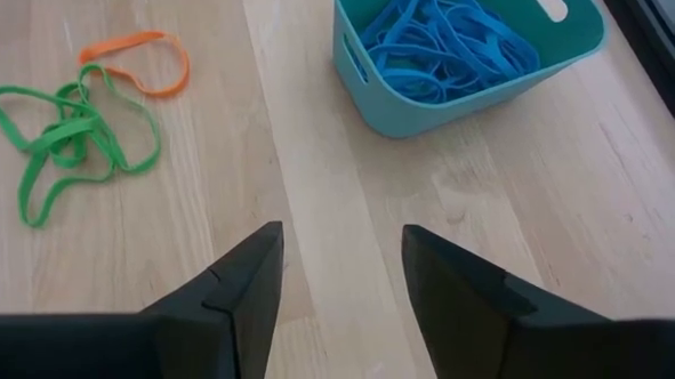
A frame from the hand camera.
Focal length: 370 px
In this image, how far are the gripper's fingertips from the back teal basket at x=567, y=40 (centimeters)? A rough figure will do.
23 cm
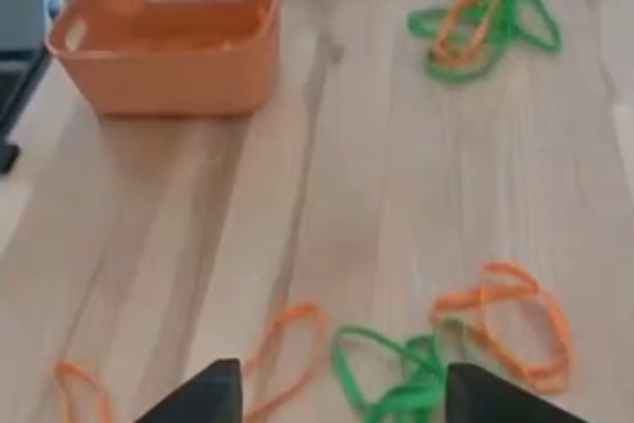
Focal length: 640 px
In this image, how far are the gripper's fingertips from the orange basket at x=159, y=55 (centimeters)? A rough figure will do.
34 cm
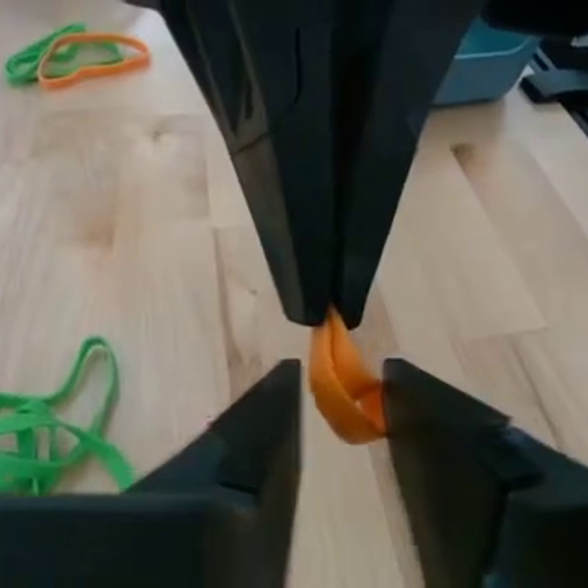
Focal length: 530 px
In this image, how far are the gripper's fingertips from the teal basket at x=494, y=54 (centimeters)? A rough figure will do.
27 cm
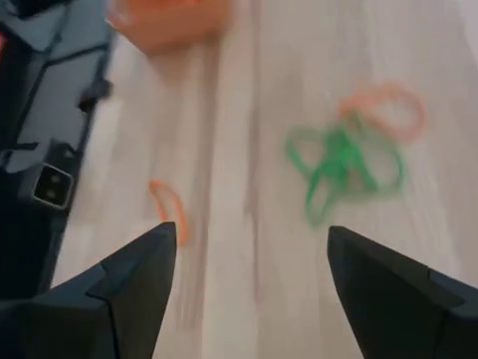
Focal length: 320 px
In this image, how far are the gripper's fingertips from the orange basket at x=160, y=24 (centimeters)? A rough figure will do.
36 cm
